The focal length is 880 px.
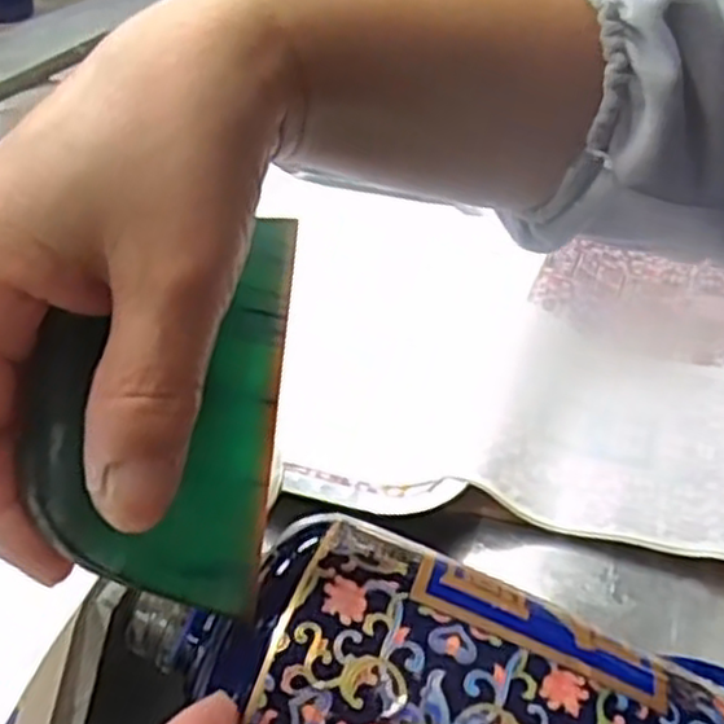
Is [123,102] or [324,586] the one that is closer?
[123,102]

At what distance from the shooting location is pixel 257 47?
19.4cm

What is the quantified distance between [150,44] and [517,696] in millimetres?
170

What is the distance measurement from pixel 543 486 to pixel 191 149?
0.981 feet

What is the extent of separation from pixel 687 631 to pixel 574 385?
0.151m

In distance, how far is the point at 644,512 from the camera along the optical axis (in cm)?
42.3

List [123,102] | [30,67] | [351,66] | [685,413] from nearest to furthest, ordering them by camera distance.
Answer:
[123,102] < [351,66] < [685,413] < [30,67]

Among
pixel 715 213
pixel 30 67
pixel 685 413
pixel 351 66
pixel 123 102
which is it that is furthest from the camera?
pixel 30 67

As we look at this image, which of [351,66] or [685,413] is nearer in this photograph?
[351,66]

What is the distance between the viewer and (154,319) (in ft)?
0.613

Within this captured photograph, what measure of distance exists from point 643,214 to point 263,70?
132mm

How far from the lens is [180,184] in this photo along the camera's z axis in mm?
185

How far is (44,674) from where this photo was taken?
248 millimetres

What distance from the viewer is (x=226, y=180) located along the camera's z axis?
0.624 feet

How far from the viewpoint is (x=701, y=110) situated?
0.248 m

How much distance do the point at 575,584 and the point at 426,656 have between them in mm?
206

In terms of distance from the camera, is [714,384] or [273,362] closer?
[273,362]

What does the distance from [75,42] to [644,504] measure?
0.730 metres

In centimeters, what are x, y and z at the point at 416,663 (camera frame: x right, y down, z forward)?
(1.3, 7.0, 21.9)

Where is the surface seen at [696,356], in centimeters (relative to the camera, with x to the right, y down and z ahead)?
(20.1, -0.3, 52.1)

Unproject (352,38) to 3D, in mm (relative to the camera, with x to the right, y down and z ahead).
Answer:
(-3, -80, 212)

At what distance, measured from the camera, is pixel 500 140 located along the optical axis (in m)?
0.246

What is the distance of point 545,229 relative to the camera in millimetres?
283
